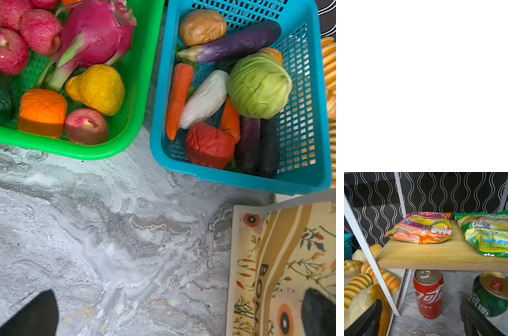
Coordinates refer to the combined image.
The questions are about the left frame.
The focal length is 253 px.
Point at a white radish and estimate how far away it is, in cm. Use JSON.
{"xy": [204, 100], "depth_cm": 40.2}
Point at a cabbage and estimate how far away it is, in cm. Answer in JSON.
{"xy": [258, 84], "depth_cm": 36.9}
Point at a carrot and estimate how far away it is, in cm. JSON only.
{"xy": [178, 98], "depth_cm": 38.5}
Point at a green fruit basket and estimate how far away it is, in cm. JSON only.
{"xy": [146, 47], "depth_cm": 34.6}
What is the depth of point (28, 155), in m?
0.361
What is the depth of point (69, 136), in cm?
34.3
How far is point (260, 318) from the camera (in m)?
0.247
